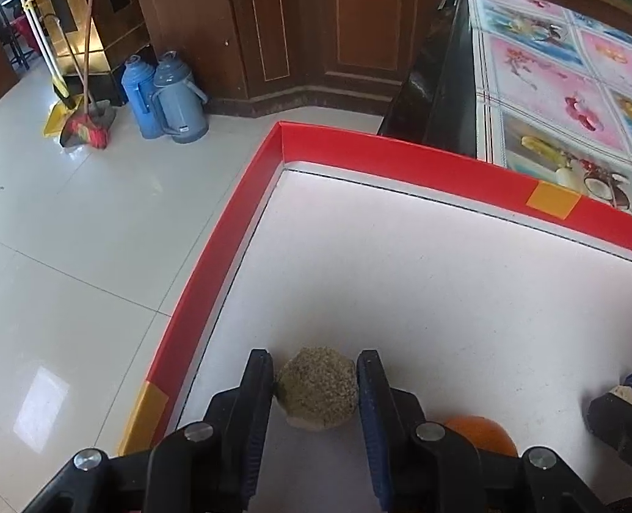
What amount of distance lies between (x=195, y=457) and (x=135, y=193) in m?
1.398

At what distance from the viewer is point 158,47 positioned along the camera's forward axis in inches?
49.98

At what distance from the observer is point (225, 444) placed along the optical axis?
75mm

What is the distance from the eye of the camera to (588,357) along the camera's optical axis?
12.7cm

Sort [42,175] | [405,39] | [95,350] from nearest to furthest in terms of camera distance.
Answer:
[95,350]
[405,39]
[42,175]

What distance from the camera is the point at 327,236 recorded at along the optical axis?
0.159m

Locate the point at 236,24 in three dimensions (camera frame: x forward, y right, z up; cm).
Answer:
(112.0, -27.8, 81.4)

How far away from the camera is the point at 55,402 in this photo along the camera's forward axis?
84.6 cm

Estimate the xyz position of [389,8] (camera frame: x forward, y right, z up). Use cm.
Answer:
(104.1, 24.6, 82.9)

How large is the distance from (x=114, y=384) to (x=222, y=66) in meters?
1.168

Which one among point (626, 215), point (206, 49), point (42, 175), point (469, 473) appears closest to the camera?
point (469, 473)

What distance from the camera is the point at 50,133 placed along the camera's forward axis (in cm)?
156.8

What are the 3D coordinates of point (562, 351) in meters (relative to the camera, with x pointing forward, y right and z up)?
(0.129, 0.103, -0.039)

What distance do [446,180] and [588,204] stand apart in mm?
73

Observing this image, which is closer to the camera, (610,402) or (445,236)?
(610,402)

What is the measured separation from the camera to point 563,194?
14.6 cm

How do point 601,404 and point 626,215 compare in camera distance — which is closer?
point 601,404

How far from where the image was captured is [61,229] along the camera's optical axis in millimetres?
1212

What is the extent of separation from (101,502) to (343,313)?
0.105 meters

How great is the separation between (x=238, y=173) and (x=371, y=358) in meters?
1.258

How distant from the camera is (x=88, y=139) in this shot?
57.26 inches

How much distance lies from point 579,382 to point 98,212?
1471 millimetres

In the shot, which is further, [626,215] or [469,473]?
[626,215]
